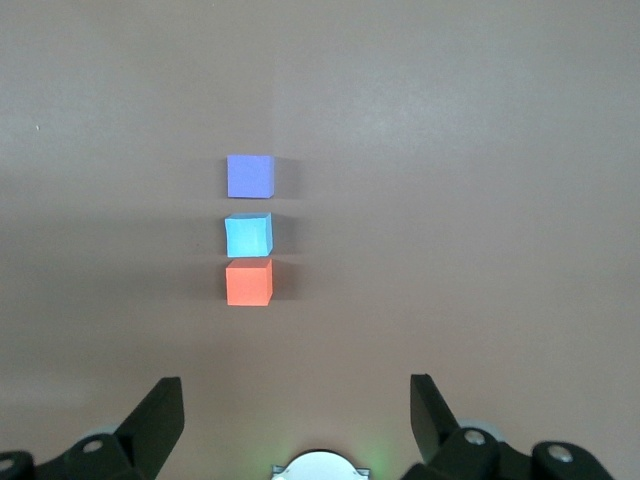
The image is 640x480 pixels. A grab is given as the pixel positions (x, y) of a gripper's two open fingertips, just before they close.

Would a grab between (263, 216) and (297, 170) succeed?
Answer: No

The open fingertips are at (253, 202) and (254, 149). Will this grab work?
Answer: Yes

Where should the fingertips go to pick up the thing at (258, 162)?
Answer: [[226, 174], [280, 177]]

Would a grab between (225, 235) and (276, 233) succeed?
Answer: Yes

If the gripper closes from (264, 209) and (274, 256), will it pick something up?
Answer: Yes

